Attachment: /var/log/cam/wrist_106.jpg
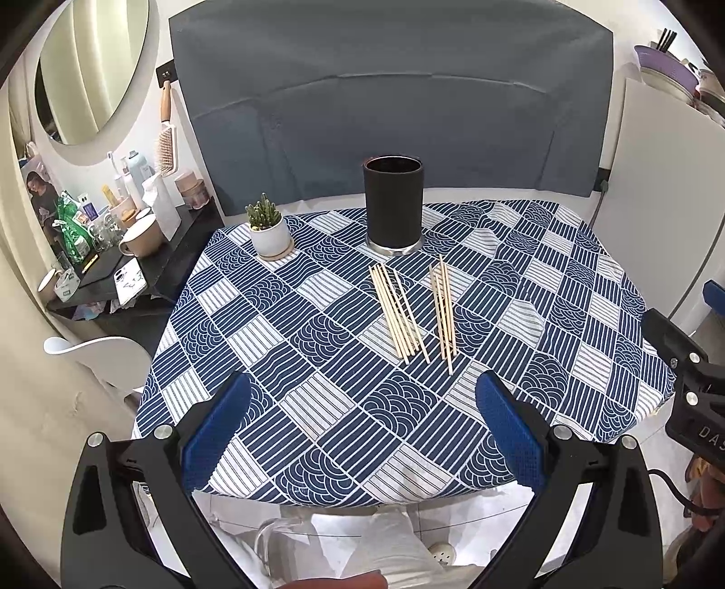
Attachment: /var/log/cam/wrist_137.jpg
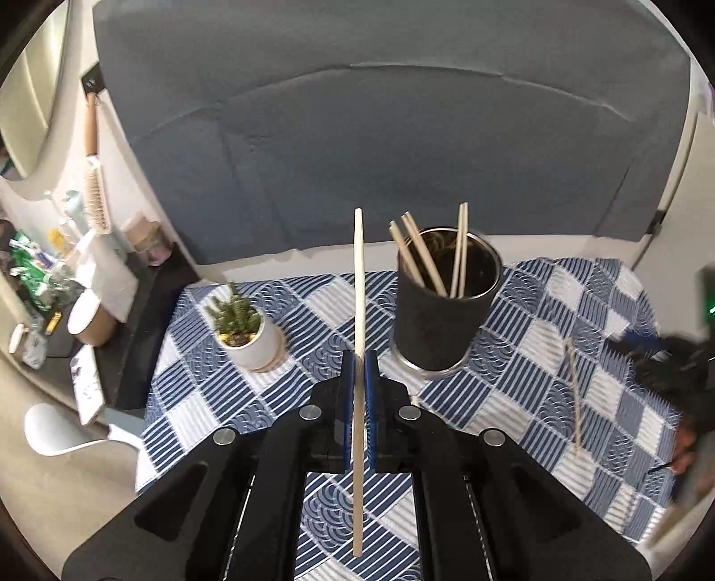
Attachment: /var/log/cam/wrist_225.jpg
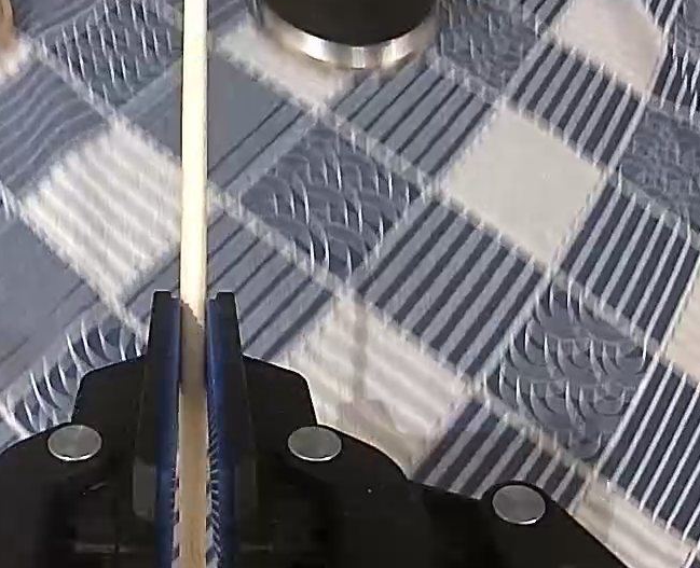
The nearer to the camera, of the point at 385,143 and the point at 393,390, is the point at 393,390.
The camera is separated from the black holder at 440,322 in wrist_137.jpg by 247 millimetres.
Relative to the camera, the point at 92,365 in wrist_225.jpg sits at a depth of 278 millimetres.
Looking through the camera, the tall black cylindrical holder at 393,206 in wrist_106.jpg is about 451 millimetres away.
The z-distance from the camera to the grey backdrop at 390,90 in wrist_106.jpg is 492 millimetres.
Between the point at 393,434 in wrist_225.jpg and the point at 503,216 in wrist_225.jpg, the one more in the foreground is the point at 393,434 in wrist_225.jpg.
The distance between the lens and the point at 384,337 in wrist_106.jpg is 395 millimetres.
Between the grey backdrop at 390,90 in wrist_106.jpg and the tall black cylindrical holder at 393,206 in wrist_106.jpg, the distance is 305 millimetres.
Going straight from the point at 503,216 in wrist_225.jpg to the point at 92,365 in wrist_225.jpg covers 212 millimetres.
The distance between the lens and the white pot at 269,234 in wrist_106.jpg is 491 millimetres.
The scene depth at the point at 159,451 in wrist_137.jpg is 280 millimetres.
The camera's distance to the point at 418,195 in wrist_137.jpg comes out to 414 millimetres.
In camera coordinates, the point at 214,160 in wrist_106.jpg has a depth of 585 millimetres.
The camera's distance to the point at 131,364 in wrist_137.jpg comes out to 324 millimetres.
